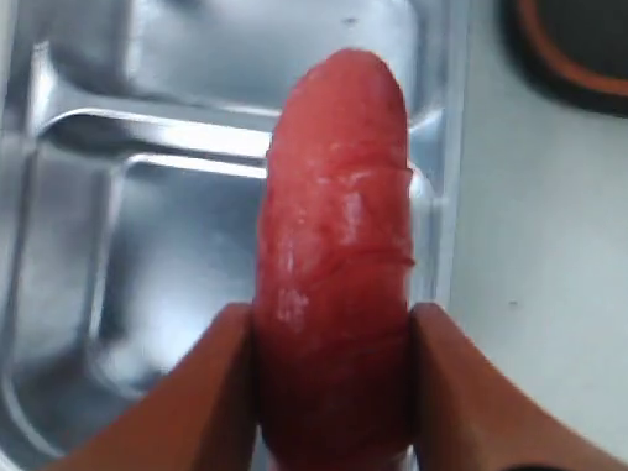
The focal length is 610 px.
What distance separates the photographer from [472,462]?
7.1cm

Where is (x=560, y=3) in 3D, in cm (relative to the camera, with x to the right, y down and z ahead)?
(9.6, -9.1, 23.2)

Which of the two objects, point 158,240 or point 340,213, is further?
point 158,240

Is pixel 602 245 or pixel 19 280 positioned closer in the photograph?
pixel 19 280

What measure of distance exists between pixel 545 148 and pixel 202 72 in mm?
143

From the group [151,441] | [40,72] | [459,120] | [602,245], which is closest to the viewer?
[151,441]

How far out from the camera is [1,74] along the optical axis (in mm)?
201

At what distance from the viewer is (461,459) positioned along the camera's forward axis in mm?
70

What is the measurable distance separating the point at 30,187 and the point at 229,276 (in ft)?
0.265

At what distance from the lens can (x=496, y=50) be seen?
24.1 cm

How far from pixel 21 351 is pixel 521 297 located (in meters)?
0.186

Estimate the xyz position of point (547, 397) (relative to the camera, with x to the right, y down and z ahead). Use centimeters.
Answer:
(9.0, 6.2, 24.2)

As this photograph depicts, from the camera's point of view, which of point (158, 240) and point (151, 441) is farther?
point (158, 240)

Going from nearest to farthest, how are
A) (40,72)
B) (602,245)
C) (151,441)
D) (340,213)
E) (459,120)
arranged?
(151,441) < (340,213) < (459,120) < (40,72) < (602,245)

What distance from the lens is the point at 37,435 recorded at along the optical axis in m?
0.213

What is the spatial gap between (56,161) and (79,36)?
0.158 ft

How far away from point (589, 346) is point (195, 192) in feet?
0.547

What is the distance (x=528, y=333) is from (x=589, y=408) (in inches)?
1.40

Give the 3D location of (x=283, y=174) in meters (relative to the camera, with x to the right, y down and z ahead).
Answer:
(-0.005, -0.011, 0.107)

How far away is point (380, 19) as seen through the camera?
239 mm

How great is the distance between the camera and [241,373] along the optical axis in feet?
0.331

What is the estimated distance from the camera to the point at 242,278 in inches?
9.84

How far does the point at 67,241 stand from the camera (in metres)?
0.239
